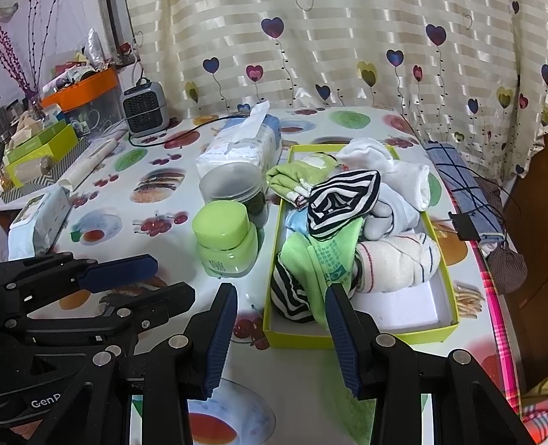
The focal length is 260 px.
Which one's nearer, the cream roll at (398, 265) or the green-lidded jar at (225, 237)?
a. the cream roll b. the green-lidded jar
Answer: a. the cream roll
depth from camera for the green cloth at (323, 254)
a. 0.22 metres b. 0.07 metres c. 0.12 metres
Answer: a. 0.22 metres
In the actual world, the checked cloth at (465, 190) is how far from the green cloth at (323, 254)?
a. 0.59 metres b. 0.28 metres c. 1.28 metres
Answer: a. 0.59 metres
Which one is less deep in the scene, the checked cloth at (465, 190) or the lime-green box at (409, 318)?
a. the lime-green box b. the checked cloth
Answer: a. the lime-green box
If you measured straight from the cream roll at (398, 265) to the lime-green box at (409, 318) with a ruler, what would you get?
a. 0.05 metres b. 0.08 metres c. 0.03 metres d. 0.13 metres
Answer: a. 0.05 metres
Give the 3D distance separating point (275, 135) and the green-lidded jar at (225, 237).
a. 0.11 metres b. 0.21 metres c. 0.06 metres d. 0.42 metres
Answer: b. 0.21 metres
